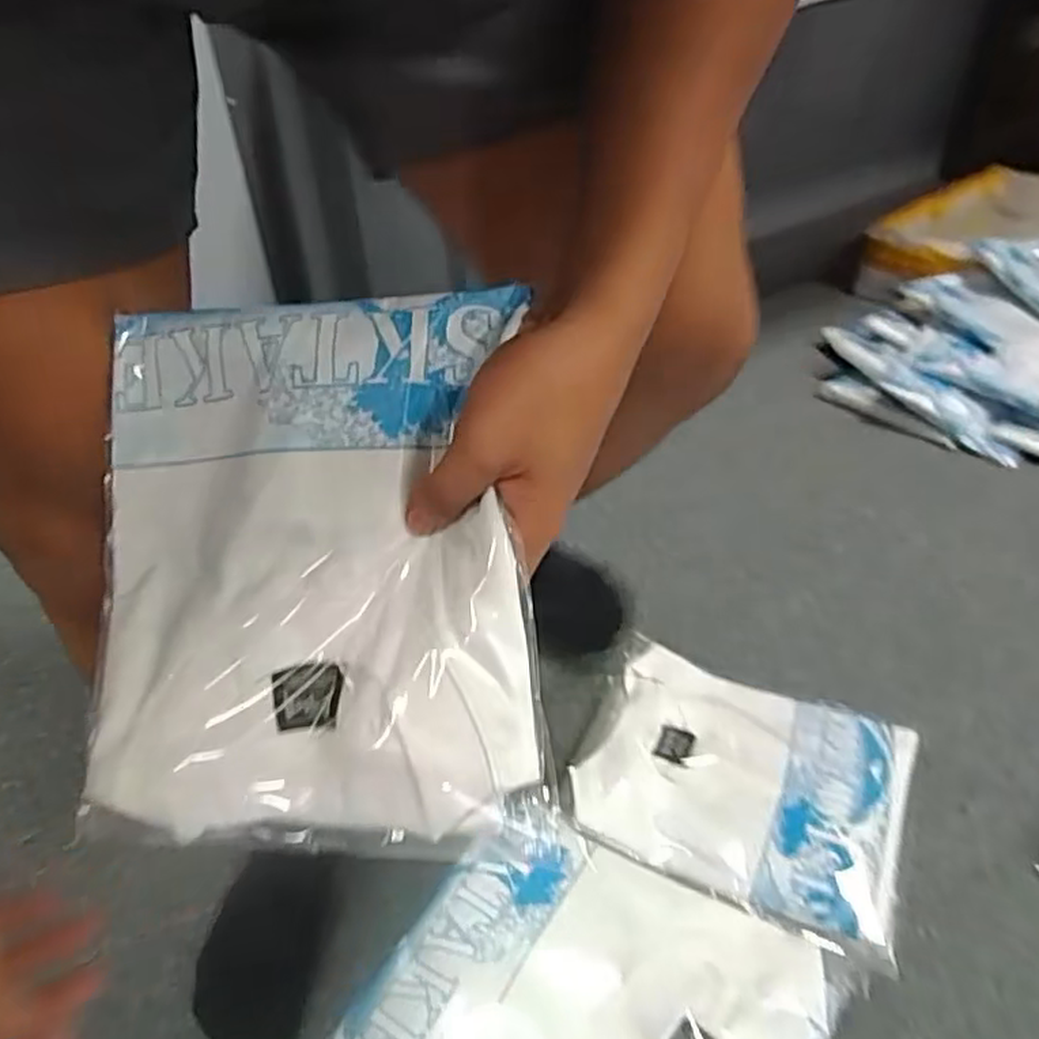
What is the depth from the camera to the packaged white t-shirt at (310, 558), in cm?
38.2
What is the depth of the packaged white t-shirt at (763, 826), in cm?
70.4
